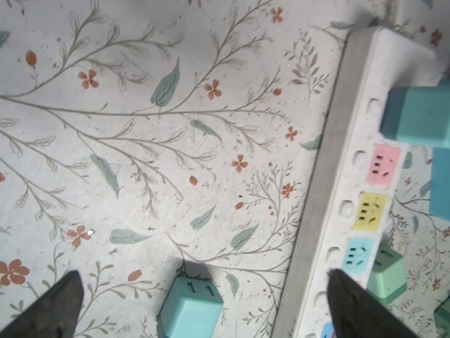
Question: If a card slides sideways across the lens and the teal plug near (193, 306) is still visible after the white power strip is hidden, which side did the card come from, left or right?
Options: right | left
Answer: right

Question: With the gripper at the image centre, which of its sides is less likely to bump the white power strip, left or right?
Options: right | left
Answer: left

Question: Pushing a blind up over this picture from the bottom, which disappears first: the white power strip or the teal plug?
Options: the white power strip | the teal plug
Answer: the teal plug

